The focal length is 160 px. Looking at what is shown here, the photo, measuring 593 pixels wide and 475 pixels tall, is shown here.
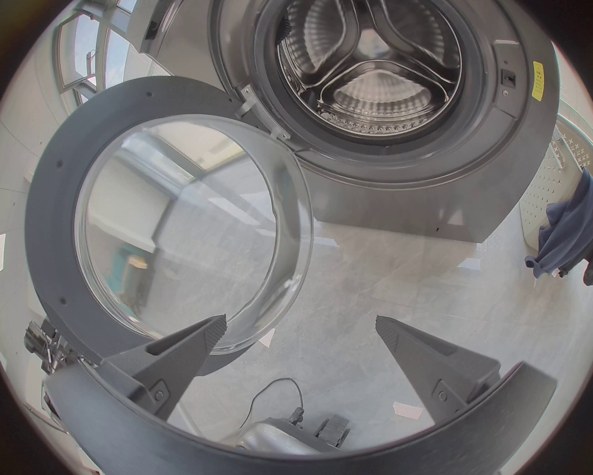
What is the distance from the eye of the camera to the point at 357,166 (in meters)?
0.29

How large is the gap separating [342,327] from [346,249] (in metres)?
0.27

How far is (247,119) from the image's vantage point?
238mm

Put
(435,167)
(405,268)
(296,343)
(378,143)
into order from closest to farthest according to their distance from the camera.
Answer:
(435,167)
(378,143)
(405,268)
(296,343)

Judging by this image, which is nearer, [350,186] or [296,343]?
[350,186]

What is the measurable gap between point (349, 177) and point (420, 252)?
0.33 m

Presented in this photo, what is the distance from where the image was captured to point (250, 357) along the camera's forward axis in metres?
0.57

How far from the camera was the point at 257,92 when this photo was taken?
0.675ft

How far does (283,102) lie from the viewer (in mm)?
225

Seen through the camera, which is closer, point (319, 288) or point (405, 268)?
point (405, 268)

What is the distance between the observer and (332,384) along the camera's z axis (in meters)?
0.39

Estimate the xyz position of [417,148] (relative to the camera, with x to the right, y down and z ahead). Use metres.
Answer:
(0.198, -0.147, 0.205)

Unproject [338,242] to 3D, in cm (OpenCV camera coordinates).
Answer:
(15.3, 1.7, 59.1)

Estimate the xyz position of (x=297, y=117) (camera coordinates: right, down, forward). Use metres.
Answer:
(0.002, -0.225, 0.258)

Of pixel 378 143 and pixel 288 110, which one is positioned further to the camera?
pixel 378 143

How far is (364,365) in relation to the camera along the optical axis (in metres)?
0.37

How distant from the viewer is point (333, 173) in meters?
0.35

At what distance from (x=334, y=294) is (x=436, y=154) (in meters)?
0.47

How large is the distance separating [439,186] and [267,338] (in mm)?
717

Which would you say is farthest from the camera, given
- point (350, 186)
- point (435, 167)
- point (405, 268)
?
point (405, 268)

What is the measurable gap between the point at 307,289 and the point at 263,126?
1.704ft

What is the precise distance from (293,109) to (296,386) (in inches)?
30.47

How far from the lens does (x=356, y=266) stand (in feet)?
1.69
